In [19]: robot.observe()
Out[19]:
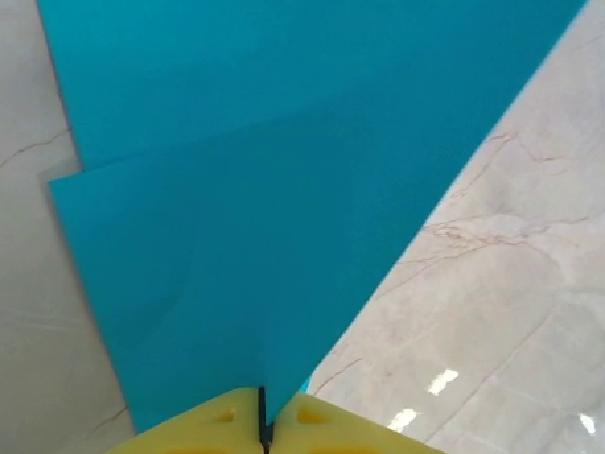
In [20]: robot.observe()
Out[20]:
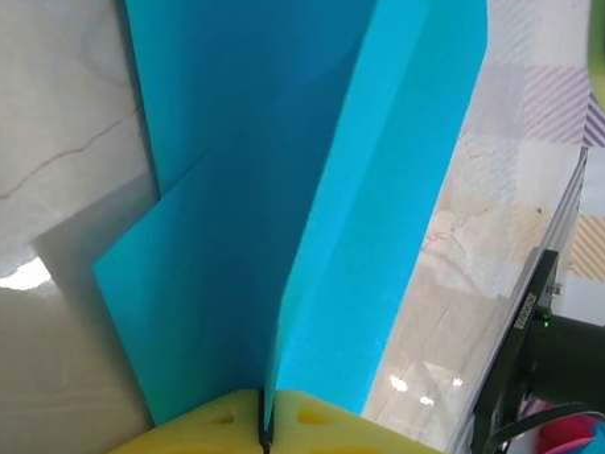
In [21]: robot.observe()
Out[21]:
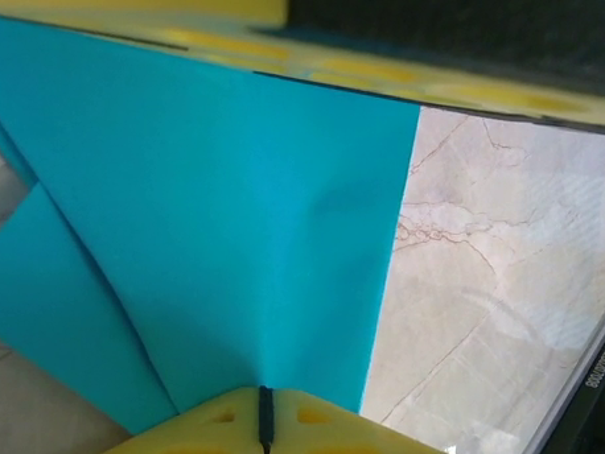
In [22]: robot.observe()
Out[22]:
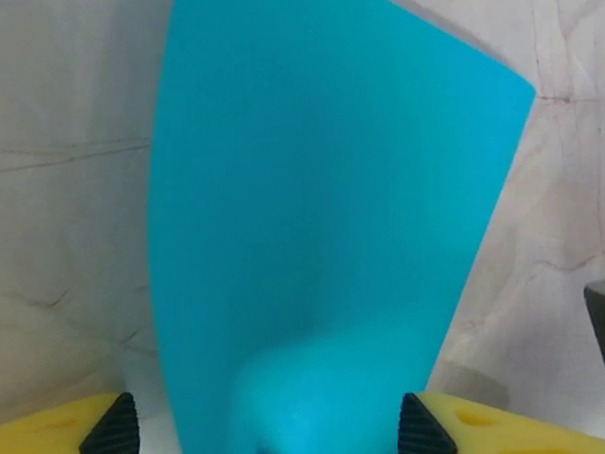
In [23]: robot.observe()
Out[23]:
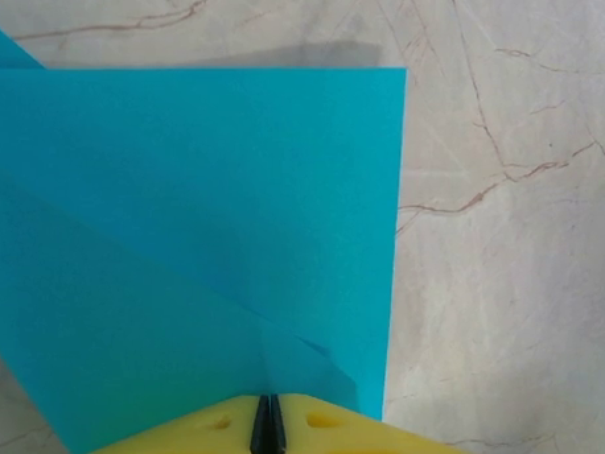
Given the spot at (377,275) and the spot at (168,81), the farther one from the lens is the spot at (377,275).
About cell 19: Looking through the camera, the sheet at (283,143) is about 11.3 centimeters away.
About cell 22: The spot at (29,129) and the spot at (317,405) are 8.1 centimeters apart.
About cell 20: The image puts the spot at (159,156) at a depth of 6.6 centimeters.
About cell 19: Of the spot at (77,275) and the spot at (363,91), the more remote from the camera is the spot at (363,91).
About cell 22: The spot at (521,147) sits 13.3 centimeters from the camera.
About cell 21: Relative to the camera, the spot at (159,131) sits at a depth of 7.1 centimeters.
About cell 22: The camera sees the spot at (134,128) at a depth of 8.1 centimeters.
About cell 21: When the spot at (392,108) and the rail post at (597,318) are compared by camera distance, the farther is the rail post at (597,318).
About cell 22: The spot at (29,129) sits 7.3 centimeters from the camera.
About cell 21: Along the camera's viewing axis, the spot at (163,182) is 7.3 centimeters out.
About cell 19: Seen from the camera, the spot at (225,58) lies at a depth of 10.7 centimeters.
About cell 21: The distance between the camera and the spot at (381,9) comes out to 2.6 centimeters.
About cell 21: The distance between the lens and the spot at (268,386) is 9.6 centimeters.
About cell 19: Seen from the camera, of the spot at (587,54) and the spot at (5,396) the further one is the spot at (587,54).
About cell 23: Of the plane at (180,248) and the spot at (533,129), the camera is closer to the plane at (180,248).
